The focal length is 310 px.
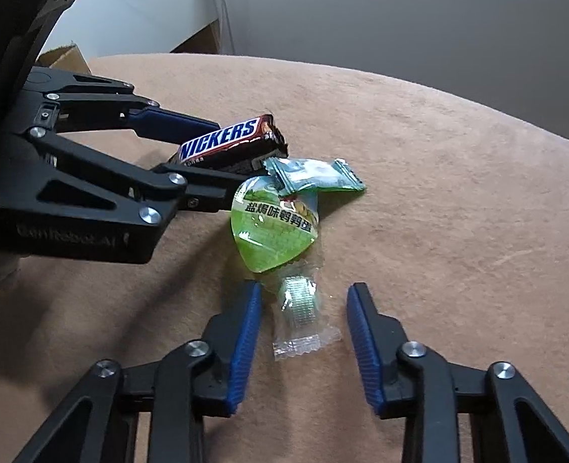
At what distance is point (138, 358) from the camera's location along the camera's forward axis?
12.7 cm

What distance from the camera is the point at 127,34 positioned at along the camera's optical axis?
0.477 metres

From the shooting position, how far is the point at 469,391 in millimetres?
64

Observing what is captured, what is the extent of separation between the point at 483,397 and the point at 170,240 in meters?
0.154

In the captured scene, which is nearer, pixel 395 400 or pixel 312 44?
pixel 395 400

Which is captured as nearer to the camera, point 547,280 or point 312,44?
point 547,280

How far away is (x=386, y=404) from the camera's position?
0.065 meters

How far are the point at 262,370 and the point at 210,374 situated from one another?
48 millimetres

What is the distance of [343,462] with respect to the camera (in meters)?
0.092

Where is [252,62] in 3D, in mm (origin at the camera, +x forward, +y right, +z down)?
(240, -30, -146)

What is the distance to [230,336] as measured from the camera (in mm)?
87

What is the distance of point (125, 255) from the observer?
9.3 cm

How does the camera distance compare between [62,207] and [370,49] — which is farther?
[370,49]

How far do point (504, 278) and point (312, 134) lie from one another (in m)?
0.134

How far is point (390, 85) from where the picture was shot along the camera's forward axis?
0.196m

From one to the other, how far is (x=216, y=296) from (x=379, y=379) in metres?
0.087

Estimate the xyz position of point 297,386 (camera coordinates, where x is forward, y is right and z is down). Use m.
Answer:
(0.112, 0.005, 0.061)
